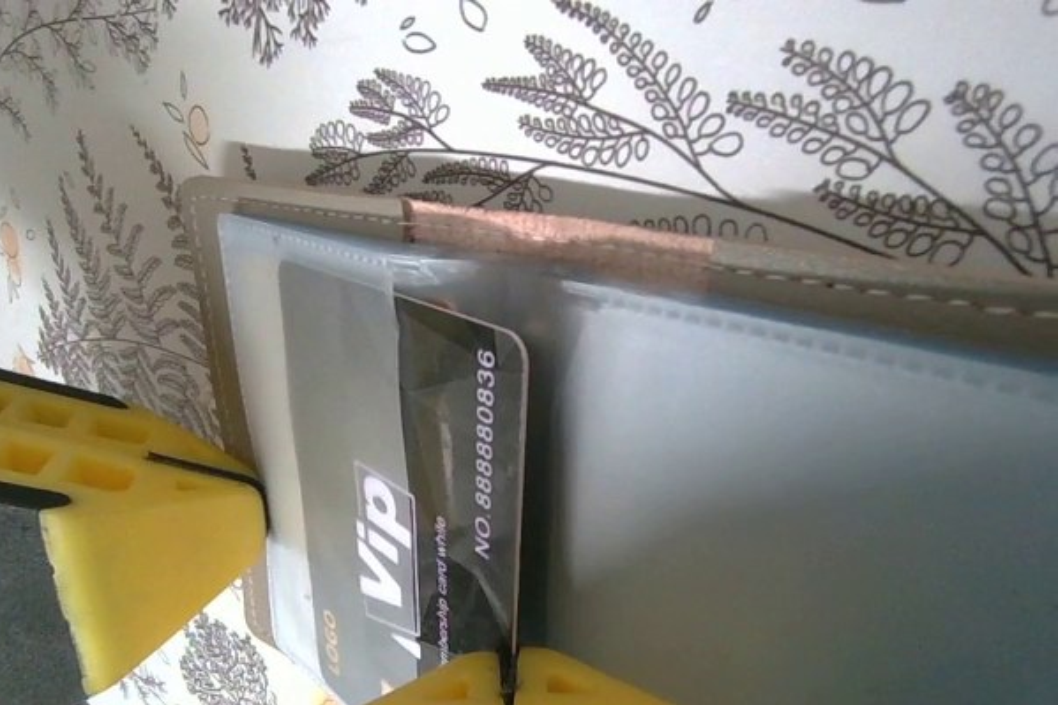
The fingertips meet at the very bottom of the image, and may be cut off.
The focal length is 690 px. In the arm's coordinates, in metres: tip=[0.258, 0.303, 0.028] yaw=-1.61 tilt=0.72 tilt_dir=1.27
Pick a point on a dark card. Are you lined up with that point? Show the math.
Dark card: pixel (405, 513)
Where the gripper would land, going straight down: (535, 664)
Error right in the image ≈ -0.019 m
Error up in the image ≈ 0.020 m
Image right, in the arm's axes = (cos(yaw), sin(yaw)) = (cos(-1.61), sin(-1.61)) = (-0.039, -0.999)
Image up, in the arm's axes = (-sin(yaw), cos(yaw)) = (0.999, -0.039)
Move = error right × image right + error up × image up = -0.019 × (-0.039, -0.999) + 0.020 × (0.999, -0.039) = (0.021, 0.018) m
Goal = tip + move = (0.258, 0.303) + (0.021, 0.018) = (0.279, 0.321) m
Distance to move = √(0.021² + 0.018²) = 0.028 m
Lined up (within 0.02 m)? 0.028 ≥ 0.02, so no
